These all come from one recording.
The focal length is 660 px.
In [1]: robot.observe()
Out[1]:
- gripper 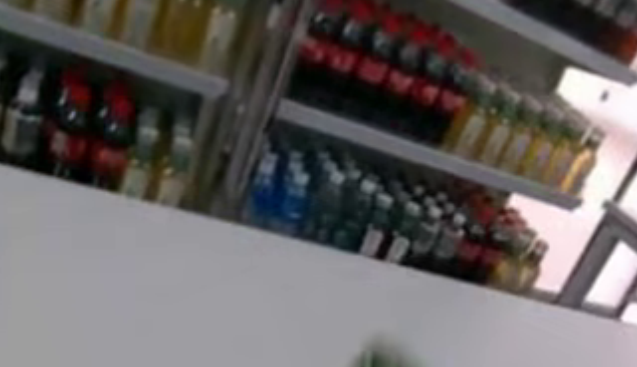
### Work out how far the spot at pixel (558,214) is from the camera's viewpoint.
8.0 ft

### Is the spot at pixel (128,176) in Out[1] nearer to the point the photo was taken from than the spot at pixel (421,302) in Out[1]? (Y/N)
N

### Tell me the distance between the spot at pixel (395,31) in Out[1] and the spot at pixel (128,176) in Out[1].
2.1 ft

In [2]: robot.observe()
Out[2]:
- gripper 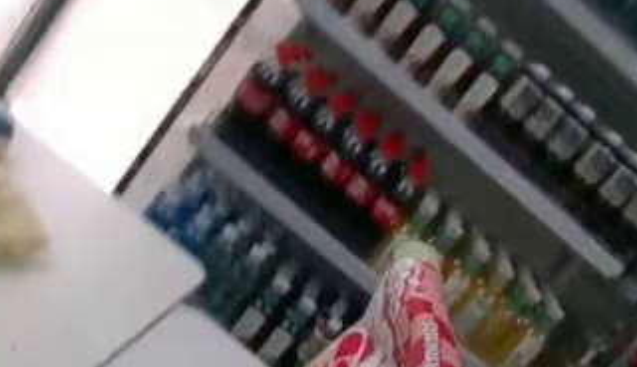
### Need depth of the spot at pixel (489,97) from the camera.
4.5 ft

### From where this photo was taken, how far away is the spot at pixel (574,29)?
4.5 ft

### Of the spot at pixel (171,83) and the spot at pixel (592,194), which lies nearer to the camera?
the spot at pixel (592,194)

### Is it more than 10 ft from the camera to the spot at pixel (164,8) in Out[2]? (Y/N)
N

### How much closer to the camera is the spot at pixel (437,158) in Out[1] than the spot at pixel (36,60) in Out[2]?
2.0 ft

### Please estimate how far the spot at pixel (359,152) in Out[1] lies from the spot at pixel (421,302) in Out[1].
3.9 ft

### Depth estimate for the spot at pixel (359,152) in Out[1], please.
5.8 ft

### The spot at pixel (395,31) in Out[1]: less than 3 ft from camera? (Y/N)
N

